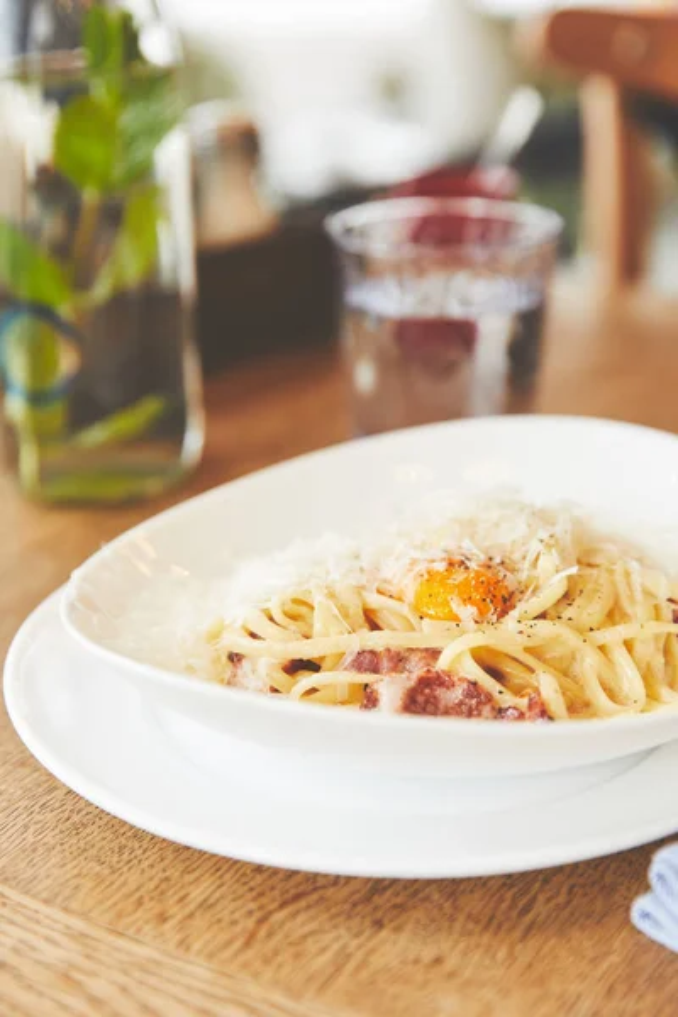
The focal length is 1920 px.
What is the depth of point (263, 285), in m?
0.881
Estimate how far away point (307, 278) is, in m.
0.893
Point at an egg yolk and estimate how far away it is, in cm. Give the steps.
Position in the image: (463, 592)
Edge pixels: (414, 594), (512, 589)
Size in the image = sqrt((512 - 414)^2 + (594 - 589)^2) = 98 px
True size ≈ 2.8 cm
Distance from the camera = focal length * true size / size in the image = 1920 * 2.8 / 98 = 54.9 cm
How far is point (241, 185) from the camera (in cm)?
87.8
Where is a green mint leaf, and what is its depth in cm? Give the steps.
Position in the image: (131, 246)
Edge pixels: (102, 302), (155, 187)
Size in the image = sqrt((155 - 102)^2 + (302 - 187)^2) = 127 px
True size ≈ 4.6 cm
Distance from the camera = focal length * true size / size in the image = 1920 * 4.6 / 127 = 69.5 cm
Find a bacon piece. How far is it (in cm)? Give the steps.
Position in the image: (390, 661)
Edge pixels: (339, 665), (438, 658)
Size in the image = sqrt((438 - 339)^2 + (665 - 658)^2) = 99 px
True size ≈ 2.7 cm
Distance from the camera = focal length * true size / size in the image = 1920 * 2.7 / 99 = 52.4 cm
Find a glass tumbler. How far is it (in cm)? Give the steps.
Position in the image: (443, 307)
Edge pixels: (395, 427), (483, 199)
Size in the image = sqrt((483 - 395)^2 + (427 - 199)^2) = 244 px
True size ≈ 9.3 cm
Distance from the camera = focal length * true size / size in the image = 1920 * 9.3 / 244 = 73.2 cm
